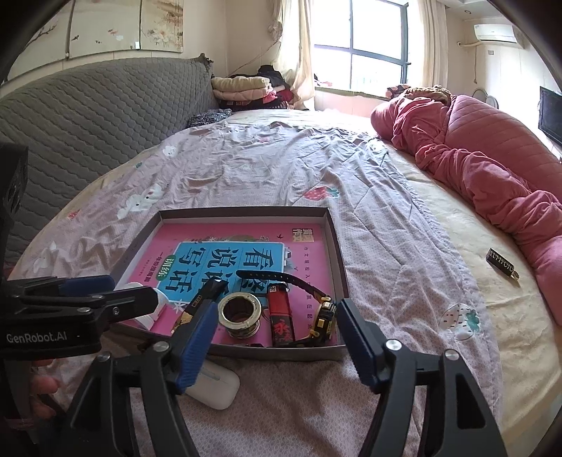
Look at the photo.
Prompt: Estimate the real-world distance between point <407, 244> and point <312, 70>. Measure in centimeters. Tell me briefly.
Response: The actual distance between point <407, 244> and point <312, 70> is close to 266.4 centimeters.

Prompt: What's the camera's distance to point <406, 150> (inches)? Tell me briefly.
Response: Looking through the camera, point <406, 150> is about 28.3 inches away.

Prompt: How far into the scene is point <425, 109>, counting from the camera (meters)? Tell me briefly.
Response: Point <425, 109> lies at roughly 0.599 meters from the camera.

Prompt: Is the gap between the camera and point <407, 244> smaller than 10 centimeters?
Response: No.

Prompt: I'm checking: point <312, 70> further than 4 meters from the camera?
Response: No.

